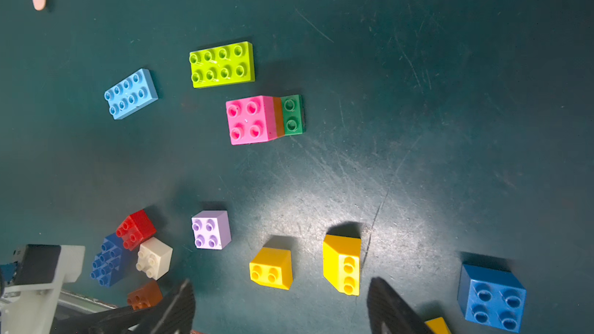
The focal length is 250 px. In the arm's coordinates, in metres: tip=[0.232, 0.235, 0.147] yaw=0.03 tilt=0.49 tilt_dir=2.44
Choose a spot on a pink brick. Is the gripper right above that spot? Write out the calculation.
Pink brick: at (251, 116)
Spot straight below the gripper: (331, 195)
Offset right in the image ≈ -0.053 m
Offset up in the image ≈ 0.066 m
Image right, in the arm's axes = (cos(yaw), sin(yaw)) = (cos(0.03), sin(0.03)) = (1.000, 0.030)
Image up, in the arm's axes = (-sin(yaw), cos(yaw)) = (-0.030, 1.000)
Move = offset right × image right + offset up × image up = -0.053 × (1.000, 0.030) + 0.066 × (-0.030, 1.000) = (-0.055, 0.064) m
New position = tip + move = (0.232, 0.235) + (-0.055, 0.064) = (0.177, 0.299) m
Length of the move = √((-0.055)² + 0.064²) = 0.084 m
Lined up (within 0.02 m)? 0.084 ≥ 0.02, so no
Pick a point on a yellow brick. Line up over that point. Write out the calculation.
Yellow brick: at (270, 265)
Spot straight below the gripper: (331, 195)
Offset right in the image ≈ -0.048 m
Offset up in the image ≈ -0.059 m
Image right, in the arm's axes = (cos(yaw), sin(yaw)) = (cos(0.03), sin(0.03)) = (1.000, 0.030)
Image up, in the arm's axes = (-sin(yaw), cos(yaw)) = (-0.030, 1.000)
Move = offset right × image right + offset up × image up = -0.048 × (1.000, 0.030) + (-0.059) × (-0.030, 1.000) = (-0.046, -0.060) m
New position = tip + move = (0.232, 0.235) + (-0.046, -0.060) = (0.186, 0.175) m
Length of the move = √((-0.046)² + (-0.060)²) = 0.076 m
Already lined up (within 0.02 m)? 0.076 ≥ 0.02, so no
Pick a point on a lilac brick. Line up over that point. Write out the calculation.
Lilac brick: at (209, 222)
Spot straight below the gripper: (331, 195)
Offset right in the image ≈ -0.115 m
Offset up in the image ≈ -0.033 m
Image right, in the arm's axes = (cos(yaw), sin(yaw)) = (cos(0.03), sin(0.03)) = (1.000, 0.030)
Image up, in the arm's axes = (-sin(yaw), cos(yaw)) = (-0.030, 1.000)
Move = offset right × image right + offset up × image up = -0.115 × (1.000, 0.030) + (-0.033) × (-0.030, 1.000) = (-0.114, -0.036) m
New position = tip + move = (0.232, 0.235) + (-0.114, -0.036) = (0.118, 0.199) m
Length of the move = √((-0.114)² + (-0.036)²) = 0.120 m
Already lined up (within 0.02 m)? 0.120 ≥ 0.02, so no
